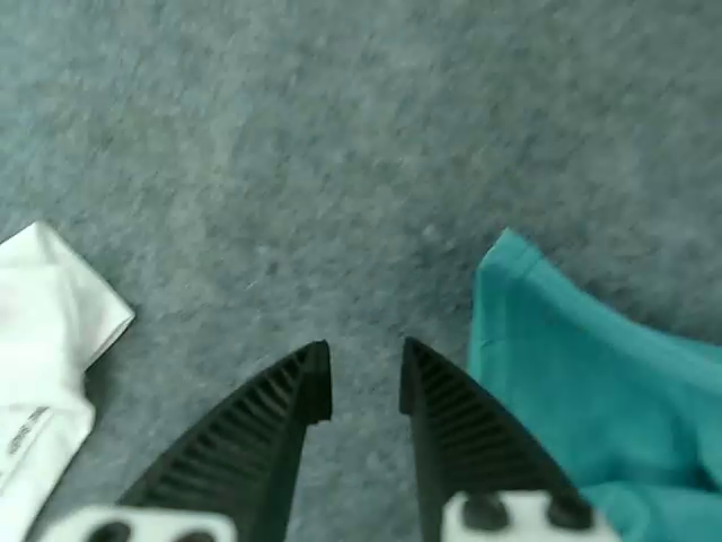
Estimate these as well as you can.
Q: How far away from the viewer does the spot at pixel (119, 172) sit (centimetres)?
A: It's about 22.6 cm away.
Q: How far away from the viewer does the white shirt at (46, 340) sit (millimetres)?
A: About 204 mm.
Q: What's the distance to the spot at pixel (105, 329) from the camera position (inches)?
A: Around 8.4 in.
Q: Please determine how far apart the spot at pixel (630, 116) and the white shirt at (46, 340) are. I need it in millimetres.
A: Looks like 282 mm.
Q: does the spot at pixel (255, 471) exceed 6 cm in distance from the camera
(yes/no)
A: Yes
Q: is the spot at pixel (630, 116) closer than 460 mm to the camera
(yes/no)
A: Yes
